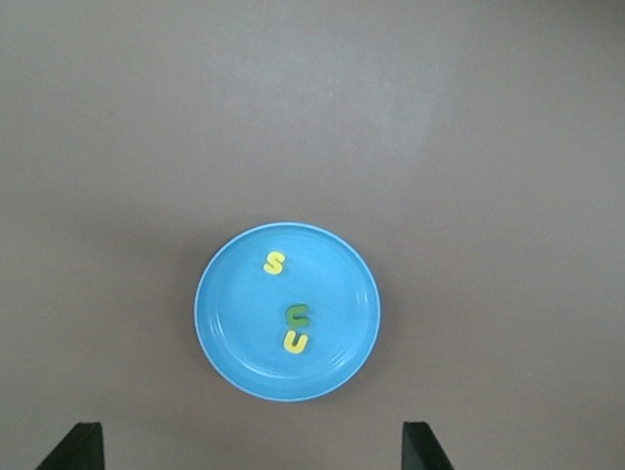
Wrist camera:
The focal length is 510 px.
Operator: Estimate how far from the lens the point at 395,352 is. Give it in mm. A rough figure will do. Use a full sentence.
Robot: Seen from the camera, the point at 395,352 lies at a depth of 574 millimetres.
Operator: what's the real distance the point at 88,181 to the point at 9,210
Give it in mm. A rough figure will do. Use a full sentence.
Robot: The point at 88,181 and the point at 9,210 are 93 millimetres apart.
Operator: In this picture, how far from the camera is the point at 541,36 in mm? A rough figure will do. Use a full sentence.
Robot: The photo places the point at 541,36 at a depth of 528 millimetres.
